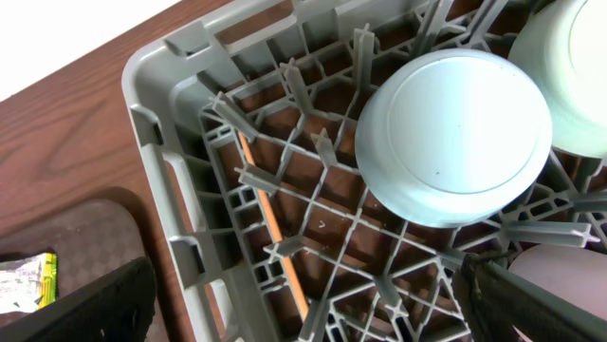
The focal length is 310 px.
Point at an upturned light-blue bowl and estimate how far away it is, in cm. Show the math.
Pixel: (453, 138)
Edge pixels: (395, 73), (510, 201)
Span in the image = √((510 - 395)² + (201 - 73)²) = 172 px
Physical span ≈ 9.8 cm
Distance = focal length · physical span / span in the image = 310 · 9.8 / 172 = 17.7 cm
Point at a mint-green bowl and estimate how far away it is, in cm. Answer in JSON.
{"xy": [579, 77], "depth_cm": 17.3}
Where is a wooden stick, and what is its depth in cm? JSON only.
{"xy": [275, 228], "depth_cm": 25.6}
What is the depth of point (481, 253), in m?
0.241
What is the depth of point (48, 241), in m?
0.311
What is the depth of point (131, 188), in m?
0.310
